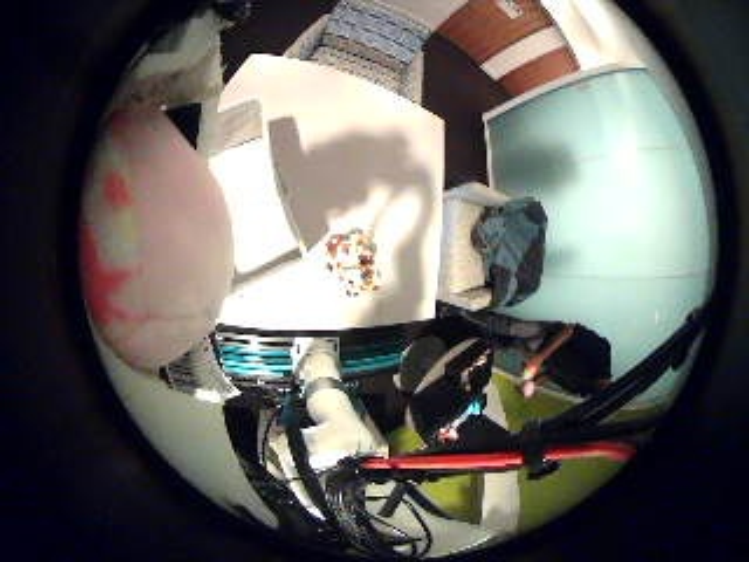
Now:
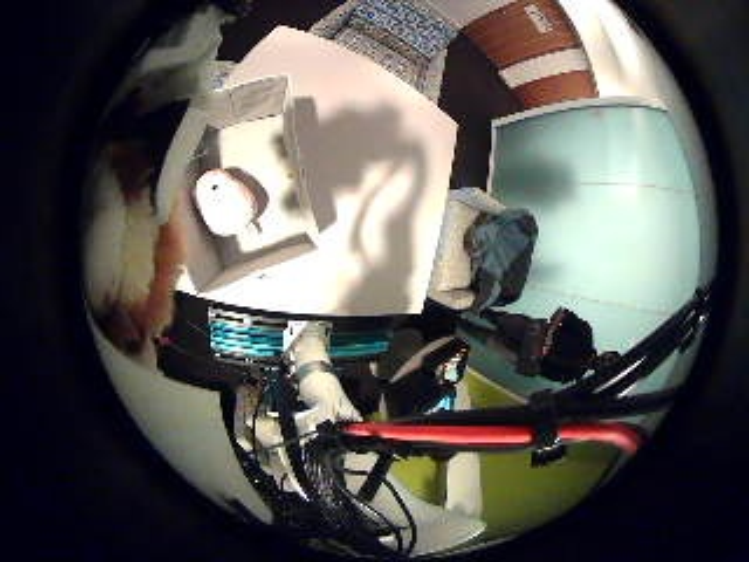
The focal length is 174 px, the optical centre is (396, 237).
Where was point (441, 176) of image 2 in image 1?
[434, 178]
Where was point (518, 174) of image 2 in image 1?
[516, 162]
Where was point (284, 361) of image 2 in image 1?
[295, 381]
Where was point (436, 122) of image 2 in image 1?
[423, 124]
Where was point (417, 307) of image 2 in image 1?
[430, 313]
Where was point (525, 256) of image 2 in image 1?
[538, 246]
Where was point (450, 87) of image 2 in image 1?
[432, 86]
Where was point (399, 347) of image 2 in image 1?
[418, 356]
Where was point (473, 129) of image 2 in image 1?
[461, 124]
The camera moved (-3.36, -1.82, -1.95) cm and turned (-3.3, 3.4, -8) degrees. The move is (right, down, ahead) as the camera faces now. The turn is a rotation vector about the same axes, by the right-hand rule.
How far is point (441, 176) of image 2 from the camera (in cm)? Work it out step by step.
Match in image 1: (434, 178)
Lens distortion: small
Without the rotation = (434, 178) rotated by (3.3, -3.4, 8) degrees = (433, 173)
Shift in x = 433 - 441 = -8 px, too small to triangulate
Depth by eye ~ 62.5 cm
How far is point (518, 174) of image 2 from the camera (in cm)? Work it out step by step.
Match in image 1: (516, 162)
Lens distortion: too large to triangulate
Depth by eye ~ 193.1 cm
